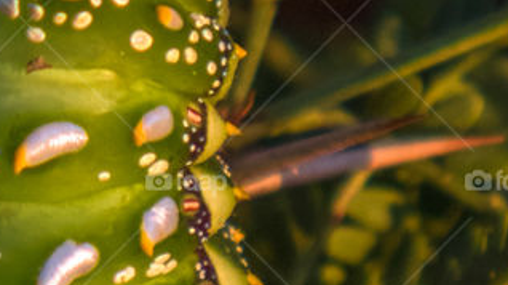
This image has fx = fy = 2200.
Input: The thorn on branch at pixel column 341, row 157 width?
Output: 0.002 m
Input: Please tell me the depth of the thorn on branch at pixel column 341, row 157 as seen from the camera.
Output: 0.133 m
